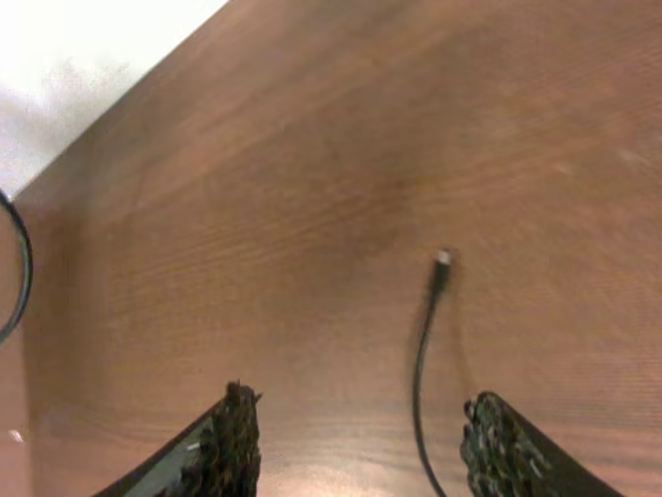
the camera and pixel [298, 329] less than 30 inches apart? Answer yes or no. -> Yes.
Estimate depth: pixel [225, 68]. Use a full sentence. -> The distance between the lens and pixel [225, 68] is 17.1 inches.
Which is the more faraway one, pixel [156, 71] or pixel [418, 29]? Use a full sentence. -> Of pixel [156, 71] and pixel [418, 29], the one farther from the camera is pixel [156, 71].
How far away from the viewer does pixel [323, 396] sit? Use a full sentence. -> Pixel [323, 396] appears at a camera distance of 13.5 inches.
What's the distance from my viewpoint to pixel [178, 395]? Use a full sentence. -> Looking through the camera, pixel [178, 395] is about 19.0 inches away.
